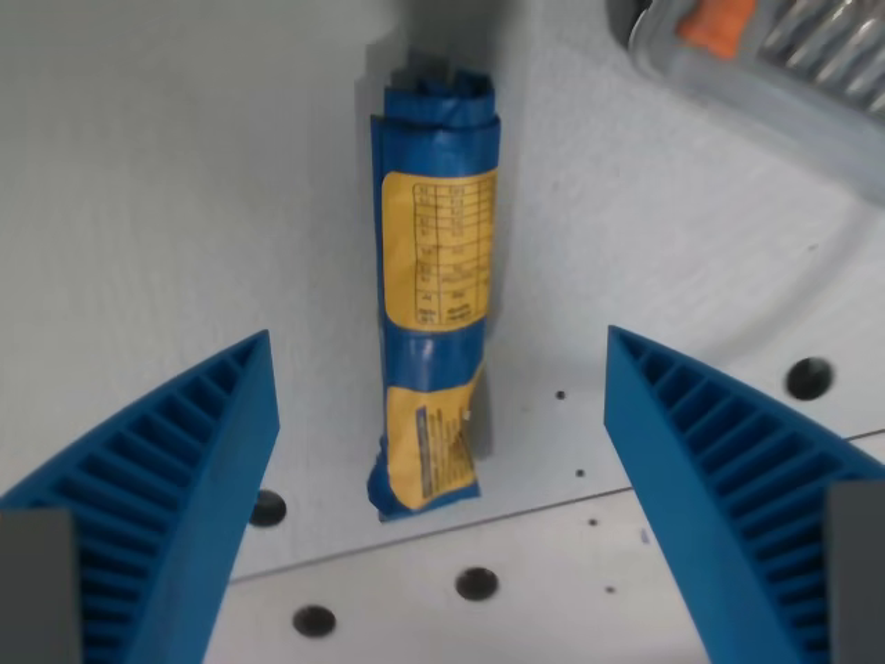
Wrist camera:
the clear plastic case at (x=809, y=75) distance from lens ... 24.6cm
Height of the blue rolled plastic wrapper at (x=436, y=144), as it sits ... 3.5cm
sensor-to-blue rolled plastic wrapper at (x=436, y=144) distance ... 23.1cm
